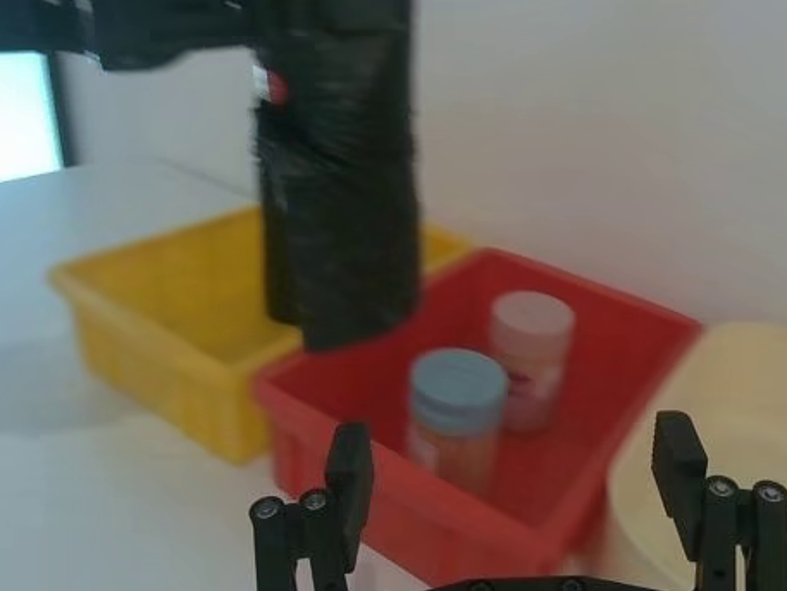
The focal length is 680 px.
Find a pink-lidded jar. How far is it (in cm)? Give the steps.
Position in the image: (532, 323)
Edges: (532, 292), (532, 431)
Size in pixels = 431 - 292 = 139 px
True size ~ 8.9 cm
Distance from the camera = focal length * true size / size in pixels = 680 * 8.9 / 139 = 43.5 cm
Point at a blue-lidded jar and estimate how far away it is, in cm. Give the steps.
Position in the image: (458, 386)
Edges: (411, 410), (499, 426)
Size in pixels = sqrt((499 - 411)**2 + (426 - 410)**2) = 89 px
True size ~ 4.5 cm
Distance from the camera = focal length * true size / size in pixels = 680 * 4.5 / 89 = 34.4 cm
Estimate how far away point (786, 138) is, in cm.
44.9
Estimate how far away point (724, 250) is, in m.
0.496
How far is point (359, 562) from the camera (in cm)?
34.1
